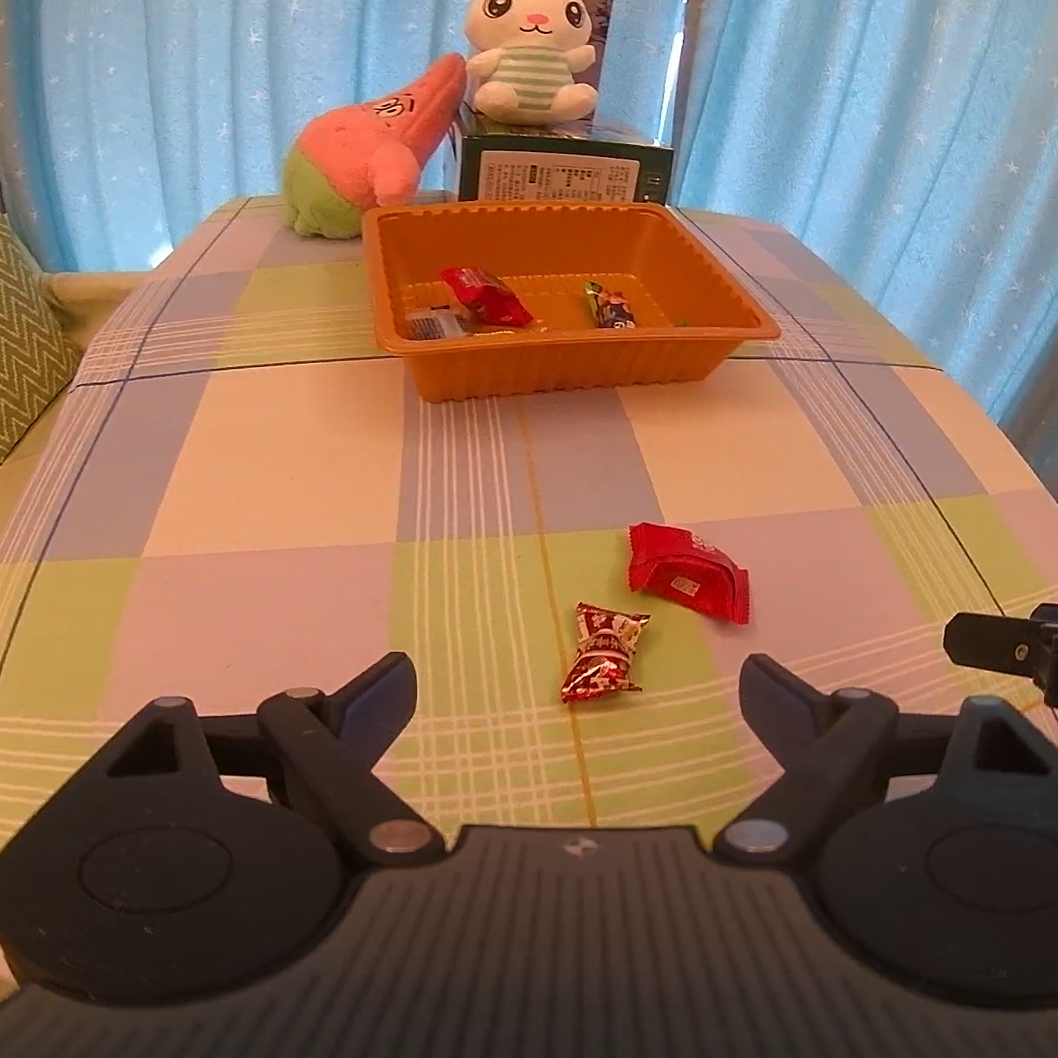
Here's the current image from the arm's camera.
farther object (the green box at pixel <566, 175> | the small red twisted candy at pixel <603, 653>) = green box
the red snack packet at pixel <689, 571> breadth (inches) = 1.4
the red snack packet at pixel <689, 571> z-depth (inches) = 11.3
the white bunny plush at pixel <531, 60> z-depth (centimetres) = 43.6
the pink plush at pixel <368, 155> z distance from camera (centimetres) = 48.5
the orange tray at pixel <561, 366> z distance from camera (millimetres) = 378
